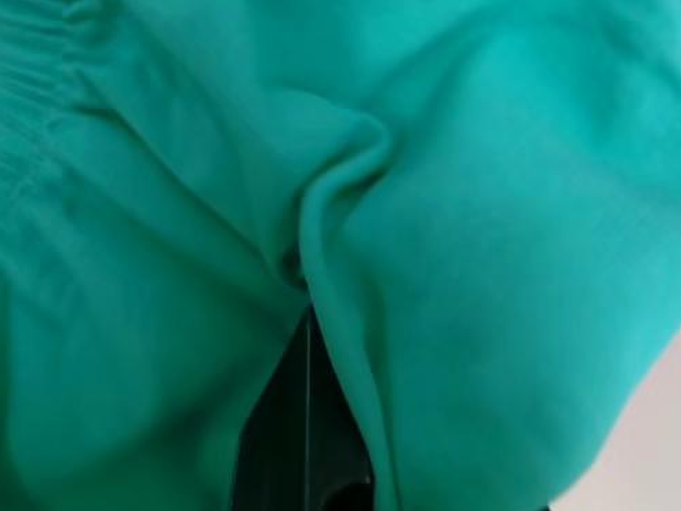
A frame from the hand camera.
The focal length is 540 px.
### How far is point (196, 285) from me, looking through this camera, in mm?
About 87 millimetres.

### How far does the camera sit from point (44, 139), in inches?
3.5 inches from the camera.

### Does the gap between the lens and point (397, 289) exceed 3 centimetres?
yes

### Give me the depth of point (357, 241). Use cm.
It's about 6.7 centimetres away.

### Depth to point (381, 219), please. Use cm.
I'd estimate 6.7 centimetres.

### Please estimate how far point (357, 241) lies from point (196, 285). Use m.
approx 0.033 metres

